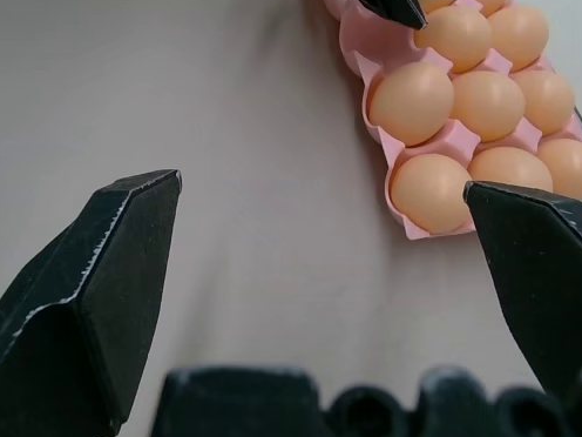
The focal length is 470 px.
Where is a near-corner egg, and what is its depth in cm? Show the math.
Position in the image: (489, 101)
Opposite edges: (488, 72), (488, 140)
Size in pixels = 140 - 72 = 68 px
Real size ≈ 3.7 cm
Distance = focal length * real size / size in pixels = 470 * 3.7 / 68 = 25.6 cm
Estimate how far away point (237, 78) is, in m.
0.26
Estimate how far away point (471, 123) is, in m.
0.24
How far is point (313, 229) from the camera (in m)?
0.23
